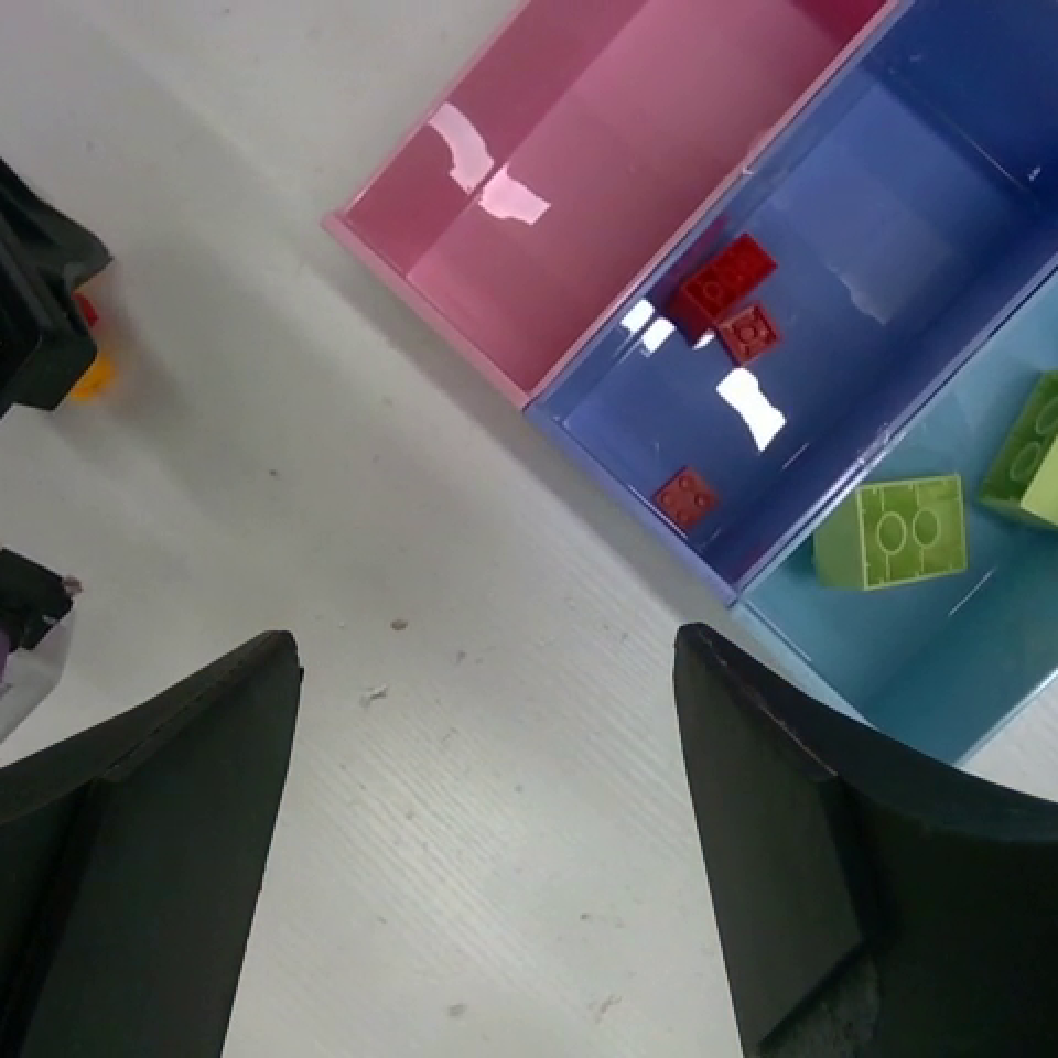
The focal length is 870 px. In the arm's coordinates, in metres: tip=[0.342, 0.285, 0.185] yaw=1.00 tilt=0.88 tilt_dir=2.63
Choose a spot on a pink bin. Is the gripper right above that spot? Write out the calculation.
Pink bin: at (587, 137)
Going straight down, the gripper lands at: (538, 589)
Offset right in the image ~ 0.020 m
Offset up in the image ~ 0.152 m
Image right, in the arm's axes = (cos(yaw), sin(yaw)) = (cos(1.00), sin(1.00)) = (0.540, 0.841)
Image up, in the arm's axes = (-sin(yaw), cos(yaw)) = (-0.841, 0.540)
Move = offset right * image right + offset up * image up = 0.020 * (0.540, 0.841) + 0.152 * (-0.841, 0.540) = (-0.117, 0.099) m
New position = tip + move = (0.342, 0.285) + (-0.117, 0.099) = (0.225, 0.384) m
Length of the move = sqrt((-0.117)**2 + 0.099**2) = 0.153 m
Lined up (within 0.02 m)? 0.153 >= 0.02, so no
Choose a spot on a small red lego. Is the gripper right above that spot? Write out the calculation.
Small red lego: at (684, 501)
Going straight down, the gripper lands at: (538, 589)
Offset right in the image ~ 0.050 m
Offset up in the image ~ 0.030 m
Image right, in the arm's axes = (cos(yaw), sin(yaw)) = (cos(1.00), sin(1.00)) = (0.540, 0.841)
Image up, in the arm's axes = (-sin(yaw), cos(yaw)) = (-0.841, 0.540)
Move = offset right * image right + offset up * image up = 0.050 * (0.540, 0.841) + 0.030 * (-0.841, 0.540) = (0.002, 0.058) m
New position = tip + move = (0.342, 0.285) + (0.002, 0.058) = (0.344, 0.343) m
Length of the move = sqrt(0.002**2 + 0.058**2) = 0.058 m
Lined up (within 0.02 m)? 0.058 >= 0.02, so no
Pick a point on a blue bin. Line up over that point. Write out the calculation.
Blue bin: at (984, 133)
Going straight down, the gripper lands at: (538, 589)
Offset right in the image ~ 0.143 m
Offset up in the image ~ 0.143 m
Image right, in the arm's axes = (cos(yaw), sin(yaw)) = (cos(1.00), sin(1.00)) = (0.540, 0.841)
Image up, in the arm's axes = (-sin(yaw), cos(yaw)) = (-0.841, 0.540)
Move = offset right * image right + offset up * image up = 0.143 * (0.540, 0.841) + 0.143 * (-0.841, 0.540) = (-0.043, 0.197) m
New position = tip + move = (0.342, 0.285) + (-0.043, 0.197) = (0.299, 0.482) m
Length of the move = sqrt((-0.043)**2 + 0.197**2) = 0.202 m
Lined up already (within 0.02 m)? 0.202 >= 0.02, so no
